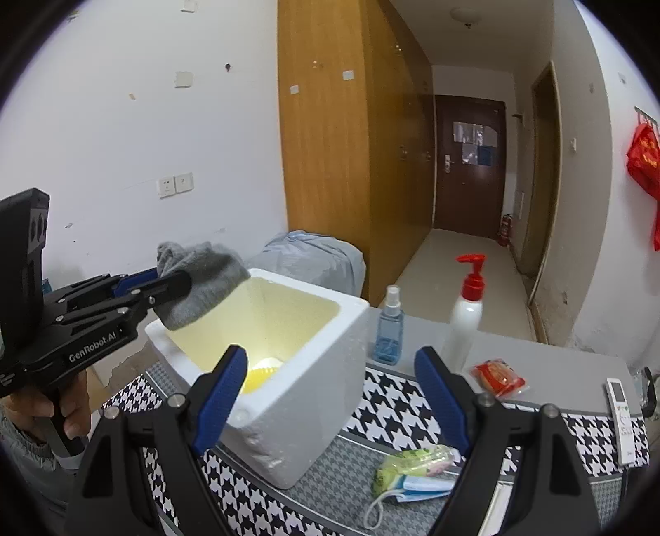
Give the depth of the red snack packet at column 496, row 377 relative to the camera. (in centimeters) The depth is 29.8 centimetres.
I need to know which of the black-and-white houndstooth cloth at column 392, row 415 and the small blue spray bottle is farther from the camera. My answer is the small blue spray bottle.
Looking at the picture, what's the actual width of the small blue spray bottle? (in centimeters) Something like 3.8 centimetres.
